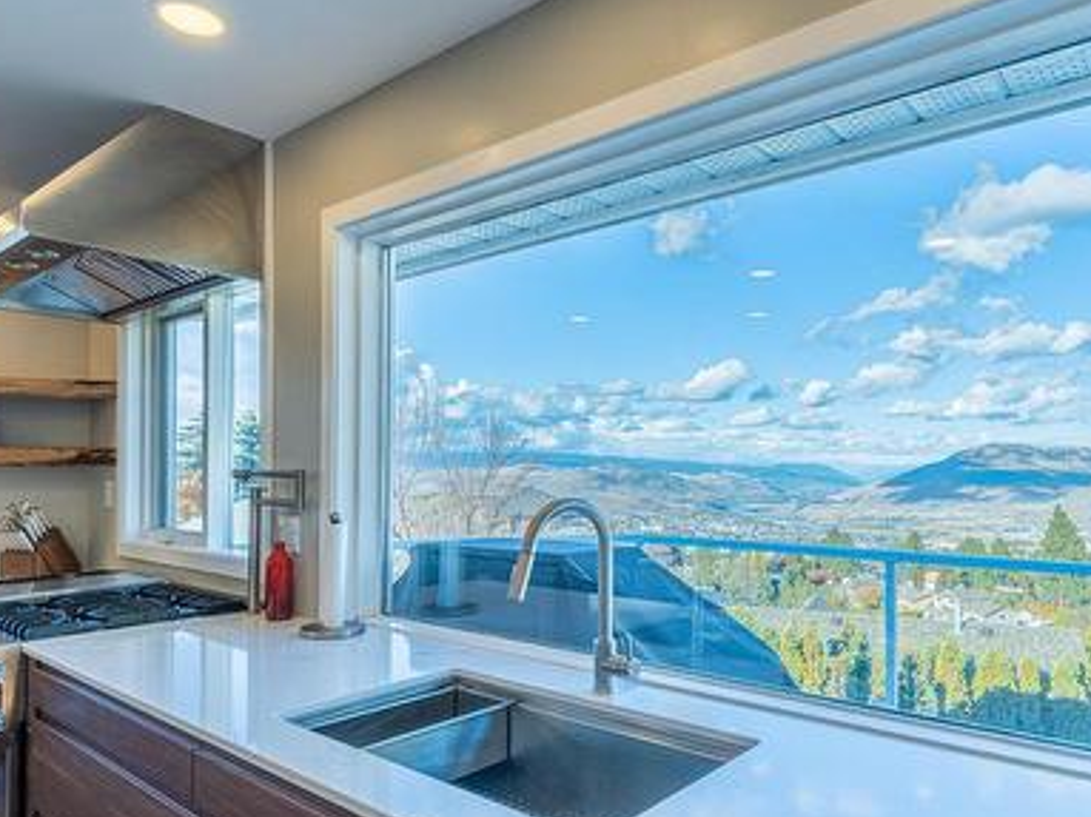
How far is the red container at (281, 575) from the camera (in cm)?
232.0
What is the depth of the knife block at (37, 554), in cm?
329.9
